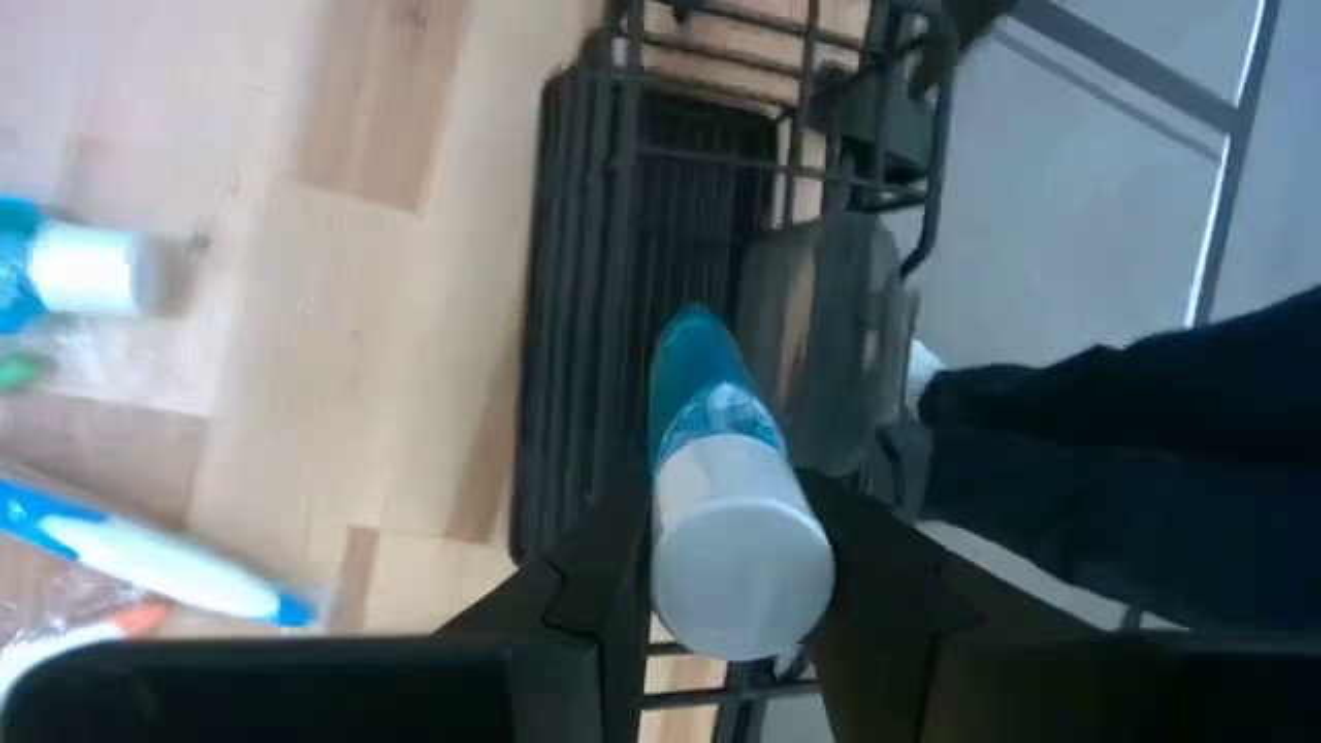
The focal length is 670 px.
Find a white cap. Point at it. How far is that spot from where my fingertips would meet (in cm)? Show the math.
Where the fingertips would meet: pixel (727, 495), depth ≈ 11.0 cm
White cap: pixel (93, 267), depth ≈ 16.5 cm
Forward = object depth − fingertip depth = 16.5 − 11.0 = 5.5 cm
Right of the fingertips ≈ -15.2 cm
Down from the fingertips ≈ -4.7 cm
Straight-line distance = √(forward² + right² + down²) = √(5.5² + (-15.2)² + (-4.7)²) = 16.8 cm
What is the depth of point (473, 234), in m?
0.215
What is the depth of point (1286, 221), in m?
1.613
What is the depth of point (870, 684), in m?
0.073
